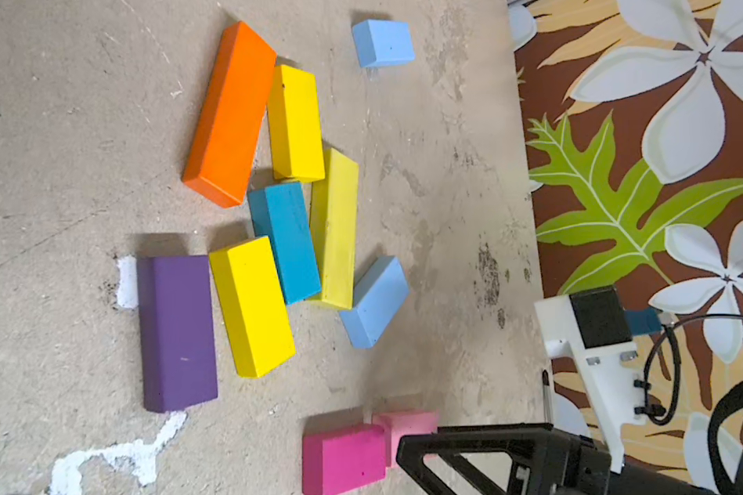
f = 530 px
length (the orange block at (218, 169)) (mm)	91
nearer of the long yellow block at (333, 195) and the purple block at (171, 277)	purple block
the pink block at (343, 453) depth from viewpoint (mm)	292
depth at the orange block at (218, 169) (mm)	253
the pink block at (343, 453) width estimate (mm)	33
